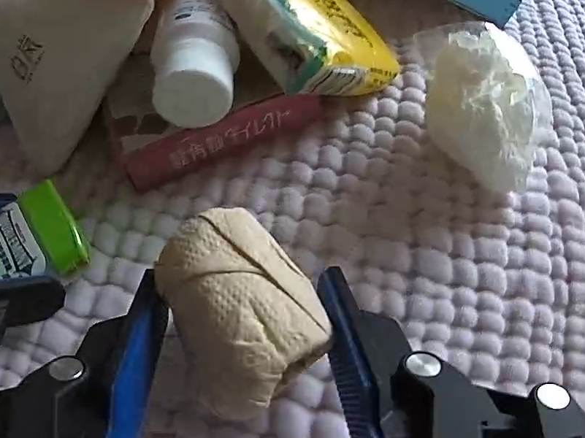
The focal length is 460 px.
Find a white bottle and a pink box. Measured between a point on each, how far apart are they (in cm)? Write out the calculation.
White bottle: at (195, 45), depth ≈ 14.5 cm
Pink box: at (155, 150), depth ≈ 16.2 cm
Difference across the image ≈ 3.8 cm
Depth difference = 16.2 - 14.5 = 1.7 cm
Total distance = sqrt(difference across the image^2 + depth difference^2) = sqrt(3.8^2 + 1.7^2) = 4.2 cm
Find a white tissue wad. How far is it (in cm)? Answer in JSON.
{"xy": [487, 101], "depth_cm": 13.2}
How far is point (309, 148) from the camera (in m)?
0.180
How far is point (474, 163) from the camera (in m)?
0.144
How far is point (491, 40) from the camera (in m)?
0.141
